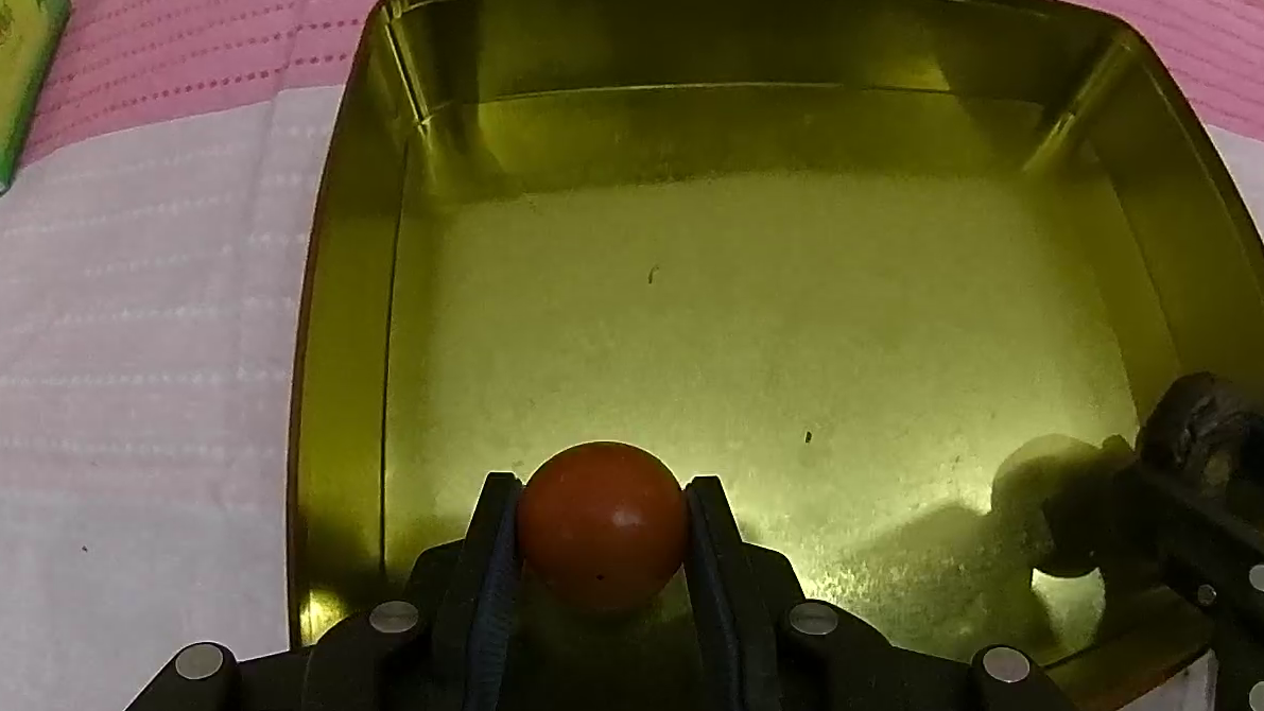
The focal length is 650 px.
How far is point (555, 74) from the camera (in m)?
0.173
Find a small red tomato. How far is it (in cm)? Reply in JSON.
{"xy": [605, 532], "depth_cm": 10.0}
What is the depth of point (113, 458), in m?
0.140
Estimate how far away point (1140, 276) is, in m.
0.157
